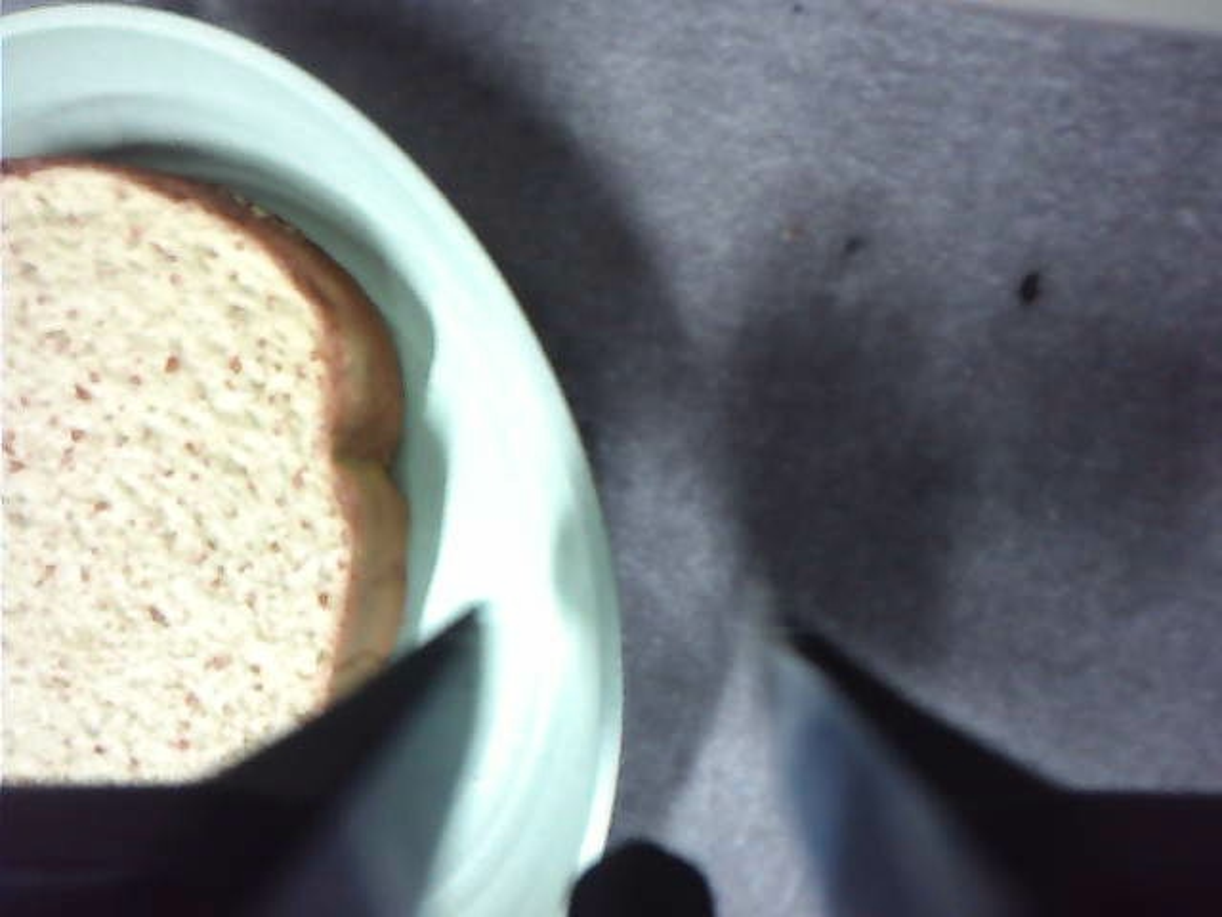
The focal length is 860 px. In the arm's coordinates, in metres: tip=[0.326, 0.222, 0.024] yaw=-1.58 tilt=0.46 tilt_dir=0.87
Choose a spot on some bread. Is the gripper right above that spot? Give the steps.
Bread: at (155, 480)
Going straight down, the gripper lands at: (625, 622)
Gap right in the image ≈ -0.085 m
Gap up in the image ≈ 0.018 m
Image right, in the arm's axes = (cos(yaw), sin(yaw)) = (cos(-1.58), sin(-1.58)) = (-0.009, -1.000)
Image up, in the arm's axes = (-sin(yaw), cos(yaw)) = (1.000, -0.009)
Move = gap right × image right + gap up × image up = -0.085 × (-0.009, -1.000) + 0.018 × (1.000, -0.009) = (0.019, 0.085) m
Goal = tip + move = (0.326, 0.222) + (0.019, 0.085) = (0.345, 0.307) m
Length of the move = √(0.019² + 0.085²) = 0.087 m
Lined up (within 0.02 m)? 0.087 ≥ 0.02, so no
